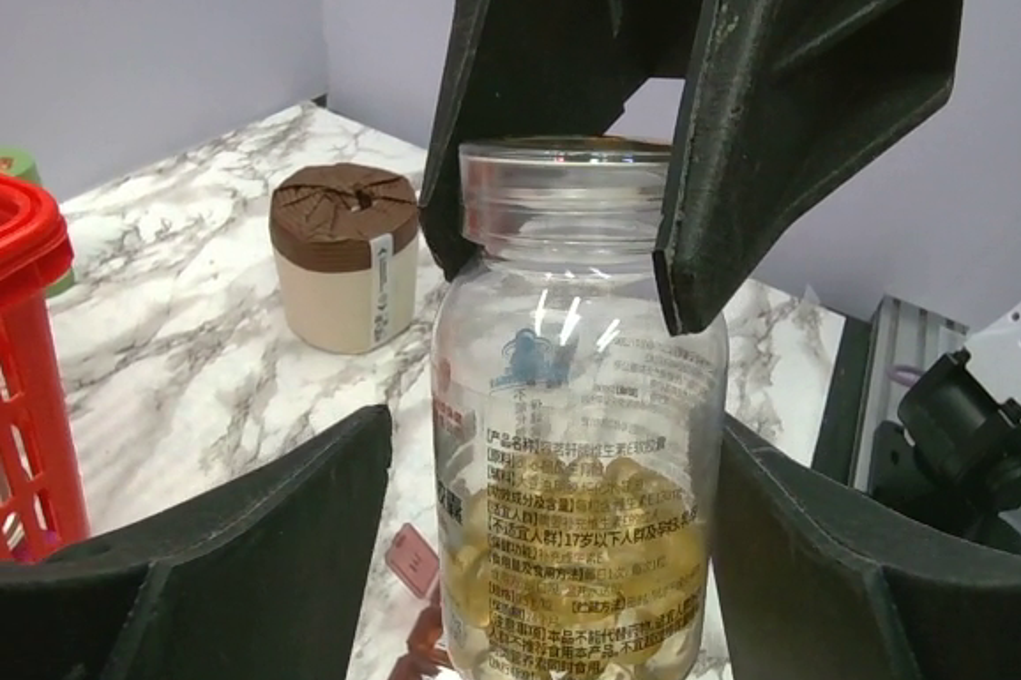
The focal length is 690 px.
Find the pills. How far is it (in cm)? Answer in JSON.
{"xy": [569, 650], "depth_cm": 10.9}
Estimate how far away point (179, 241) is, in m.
0.62
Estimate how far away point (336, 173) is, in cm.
54.5
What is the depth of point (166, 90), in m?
0.69
